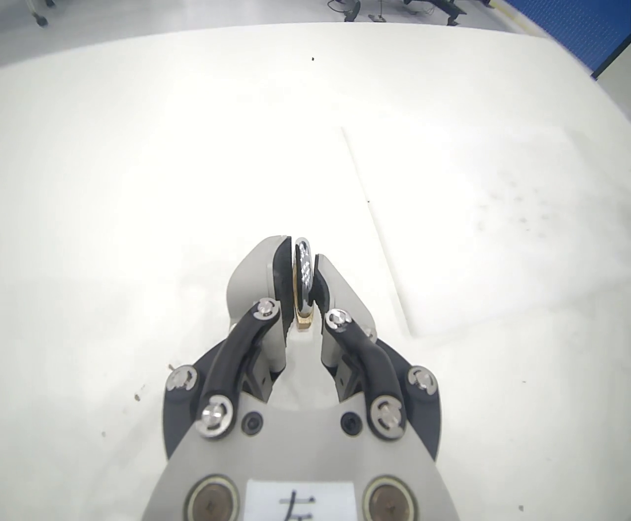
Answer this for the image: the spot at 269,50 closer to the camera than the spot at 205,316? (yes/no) No
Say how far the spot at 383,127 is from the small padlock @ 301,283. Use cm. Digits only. 20.2
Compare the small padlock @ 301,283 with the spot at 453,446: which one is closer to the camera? small padlock @ 301,283
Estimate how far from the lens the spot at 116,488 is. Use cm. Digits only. 11.5
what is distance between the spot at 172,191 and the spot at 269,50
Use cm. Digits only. 20.4
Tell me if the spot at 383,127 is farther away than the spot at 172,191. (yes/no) Yes
